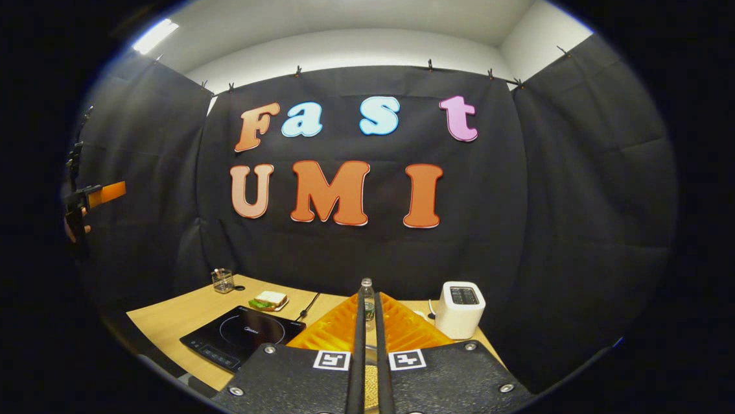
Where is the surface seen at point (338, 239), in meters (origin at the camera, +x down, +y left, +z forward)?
(0.161, 0.130, 0.903)

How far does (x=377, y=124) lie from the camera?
34.55 inches

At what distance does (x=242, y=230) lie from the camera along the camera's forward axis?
97.0 cm

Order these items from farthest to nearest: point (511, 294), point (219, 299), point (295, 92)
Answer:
point (295, 92), point (511, 294), point (219, 299)

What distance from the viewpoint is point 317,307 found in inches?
27.59

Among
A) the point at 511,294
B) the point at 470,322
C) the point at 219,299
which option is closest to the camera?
the point at 470,322

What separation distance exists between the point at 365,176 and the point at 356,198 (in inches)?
4.51

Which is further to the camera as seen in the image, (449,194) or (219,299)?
(449,194)

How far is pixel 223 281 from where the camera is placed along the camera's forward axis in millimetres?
647

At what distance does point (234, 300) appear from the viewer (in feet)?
1.975

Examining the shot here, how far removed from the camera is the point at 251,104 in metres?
0.981

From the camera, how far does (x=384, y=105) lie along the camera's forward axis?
0.877 metres

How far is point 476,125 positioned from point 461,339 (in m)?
1.010

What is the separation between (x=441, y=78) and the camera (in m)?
0.845

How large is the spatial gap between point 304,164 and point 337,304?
27.64 inches

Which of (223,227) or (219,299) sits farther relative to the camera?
(223,227)

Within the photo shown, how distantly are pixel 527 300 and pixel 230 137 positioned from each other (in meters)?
1.881

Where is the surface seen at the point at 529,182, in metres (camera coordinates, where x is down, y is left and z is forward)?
(-0.134, -0.794, 0.780)

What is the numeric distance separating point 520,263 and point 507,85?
3.628ft

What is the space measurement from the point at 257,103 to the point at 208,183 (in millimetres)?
613

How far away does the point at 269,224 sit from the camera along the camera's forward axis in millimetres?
943

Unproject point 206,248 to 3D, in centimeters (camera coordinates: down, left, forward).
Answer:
(27.2, 91.8, 90.0)

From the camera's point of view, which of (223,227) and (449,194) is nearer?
(449,194)
